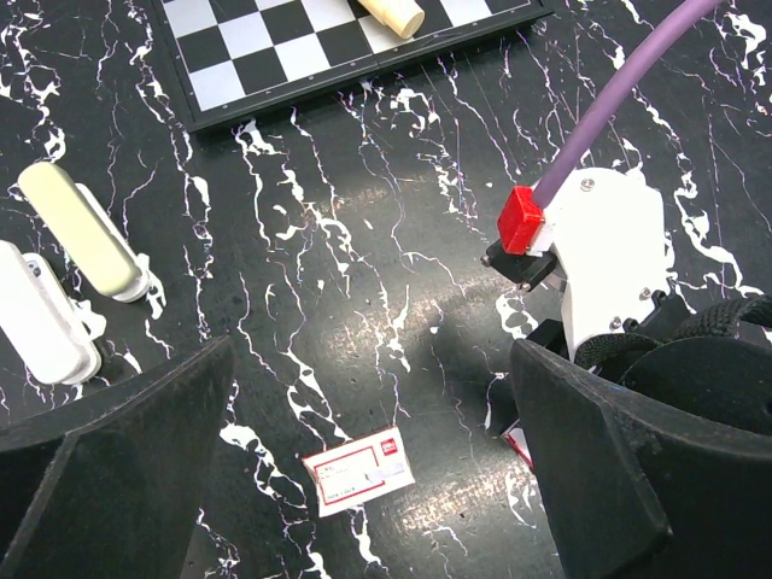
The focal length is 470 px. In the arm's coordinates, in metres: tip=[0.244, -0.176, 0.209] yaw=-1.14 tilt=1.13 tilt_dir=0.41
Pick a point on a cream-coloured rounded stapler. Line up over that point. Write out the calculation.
Cream-coloured rounded stapler: pixel (403, 17)
Spot straight below the gripper: (359, 388)
Offset right in the picture ~ 0.028 m
Offset up in the picture ~ 0.276 m
Picture right, in the arm's axes = (cos(yaw), sin(yaw)) = (cos(-1.14), sin(-1.14)) = (0.418, -0.909)
Picture up, in the arm's axes = (-sin(yaw), cos(yaw)) = (0.909, 0.418)
Move = offset right * picture right + offset up * picture up = 0.028 * (0.418, -0.909) + 0.276 * (0.909, 0.418) = (0.263, 0.090) m
Goal = tip + move = (0.244, -0.176) + (0.263, 0.090) = (0.507, -0.086) m
Distance to move = sqrt(0.263**2 + 0.090**2) = 0.278 m
Lined up already (within 0.02 m)? 0.278 >= 0.02, so no
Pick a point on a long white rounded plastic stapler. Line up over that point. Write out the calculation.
Long white rounded plastic stapler: pixel (68, 208)
Spot straight below the gripper: (359, 388)
Offset right in the picture ~ -0.199 m
Offset up in the picture ~ 0.113 m
Picture right, in the arm's axes = (cos(yaw), sin(yaw)) = (cos(-1.14), sin(-1.14)) = (0.418, -0.909)
Picture up, in the arm's axes = (-sin(yaw), cos(yaw)) = (0.909, 0.418)
Move = offset right * picture right + offset up * picture up = -0.199 * (0.418, -0.909) + 0.113 * (0.909, 0.418) = (0.020, 0.228) m
Goal = tip + move = (0.244, -0.176) + (0.020, 0.228) = (0.264, 0.052) m
Distance to move = sqrt(0.020**2 + 0.228**2) = 0.229 m
Lined up already (within 0.02 m)? 0.229 >= 0.02, so no
